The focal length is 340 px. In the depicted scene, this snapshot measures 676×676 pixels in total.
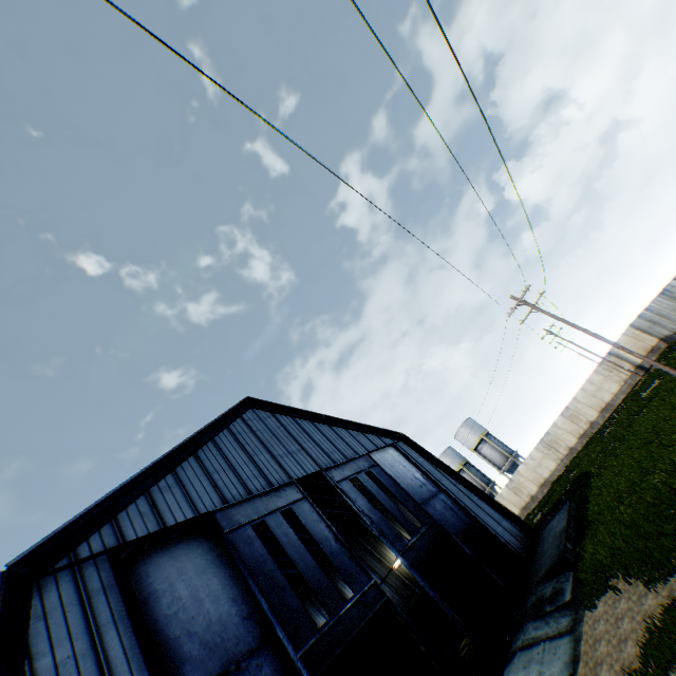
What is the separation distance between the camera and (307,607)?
1240 inches

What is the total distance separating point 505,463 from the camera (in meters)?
47.6

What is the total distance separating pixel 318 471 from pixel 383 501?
398cm

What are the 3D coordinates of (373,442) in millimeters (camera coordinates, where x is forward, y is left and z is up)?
(24328, -2547, -7489)

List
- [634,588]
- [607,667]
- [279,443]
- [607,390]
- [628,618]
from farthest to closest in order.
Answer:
1. [607,390]
2. [279,443]
3. [634,588]
4. [628,618]
5. [607,667]

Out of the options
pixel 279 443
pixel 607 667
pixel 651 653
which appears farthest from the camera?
pixel 279 443

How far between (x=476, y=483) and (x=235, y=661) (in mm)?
47859

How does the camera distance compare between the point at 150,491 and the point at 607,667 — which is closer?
the point at 607,667

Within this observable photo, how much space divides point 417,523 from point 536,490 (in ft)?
71.6

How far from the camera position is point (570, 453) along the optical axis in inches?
1508

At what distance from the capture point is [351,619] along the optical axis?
1178cm

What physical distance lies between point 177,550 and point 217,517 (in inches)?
62.4

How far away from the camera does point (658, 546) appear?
10.1m

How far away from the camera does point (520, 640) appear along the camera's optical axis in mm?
13172

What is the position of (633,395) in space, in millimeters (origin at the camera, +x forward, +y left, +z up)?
(31500, -27513, -5365)

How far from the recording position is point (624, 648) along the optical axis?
875 cm

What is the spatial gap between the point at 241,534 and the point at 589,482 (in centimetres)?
2255

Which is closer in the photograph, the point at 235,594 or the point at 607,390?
the point at 235,594

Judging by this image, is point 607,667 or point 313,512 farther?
point 313,512

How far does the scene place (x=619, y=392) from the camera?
36250 millimetres

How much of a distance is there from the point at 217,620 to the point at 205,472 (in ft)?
18.1

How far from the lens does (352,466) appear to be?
20.1 m

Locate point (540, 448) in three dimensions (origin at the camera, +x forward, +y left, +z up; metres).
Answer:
(40.09, -23.99, -13.09)
